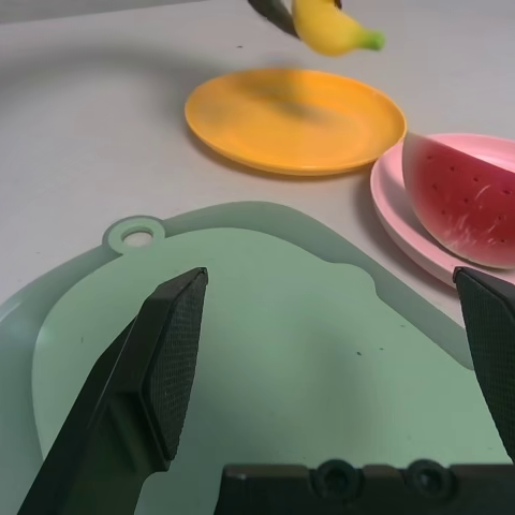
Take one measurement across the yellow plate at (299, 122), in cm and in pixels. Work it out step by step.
Real span ≈ 19.9 cm
Edge pixels: (186, 117), (405, 127)
Span in pixels = √((405 − 186)² + (127 − 117)²) = 219 px
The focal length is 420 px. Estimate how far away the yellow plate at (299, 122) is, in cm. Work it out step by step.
Distance = focal length × real span ÷ span in pixels = 420 × 19.9 ÷ 219 = 38.2 cm
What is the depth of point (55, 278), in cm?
25.2
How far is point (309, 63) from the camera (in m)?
0.528
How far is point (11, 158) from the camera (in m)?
0.337
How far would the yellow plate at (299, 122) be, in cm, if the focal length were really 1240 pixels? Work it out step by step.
Distance = focal length × real span ÷ span in pixels = 1240 × 19.9 ÷ 219 = 112.7 cm
